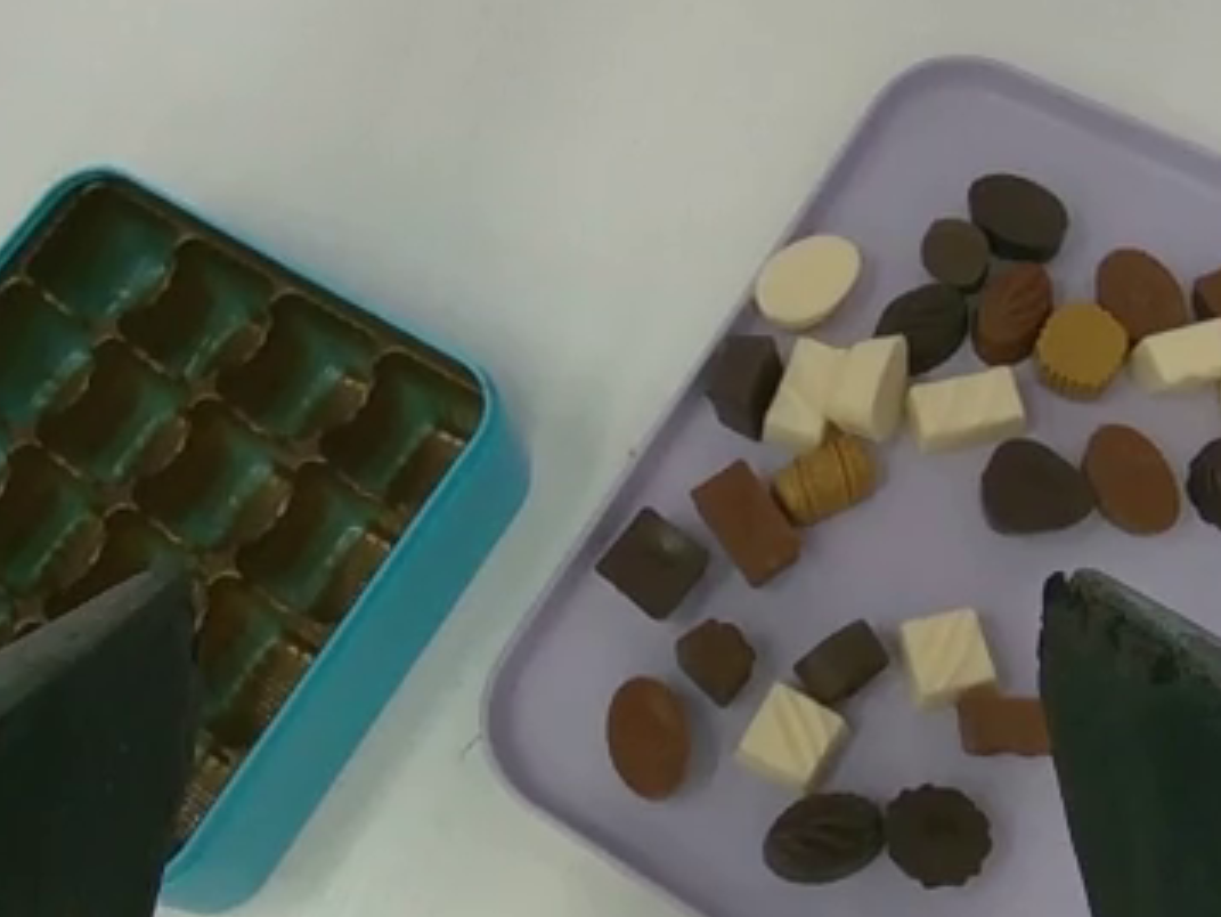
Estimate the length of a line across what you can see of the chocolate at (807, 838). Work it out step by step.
Actual span ≈ 3.4 cm
Endpoints: (764, 838), (884, 838)
Span in the image = 884 − 764 = 120 px
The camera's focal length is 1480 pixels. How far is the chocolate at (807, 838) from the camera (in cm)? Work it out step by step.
Distance from the camera = focal length × actual span / span in the image = 1480 × 3.4 / 120 = 41.9 cm
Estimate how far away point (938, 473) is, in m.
0.478
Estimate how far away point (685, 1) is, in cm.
57.0
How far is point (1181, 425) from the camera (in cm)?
46.9
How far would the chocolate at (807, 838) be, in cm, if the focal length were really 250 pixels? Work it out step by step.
Distance from the camera = focal length × actual span / span in the image = 250 × 3.4 / 120 = 7.1 cm
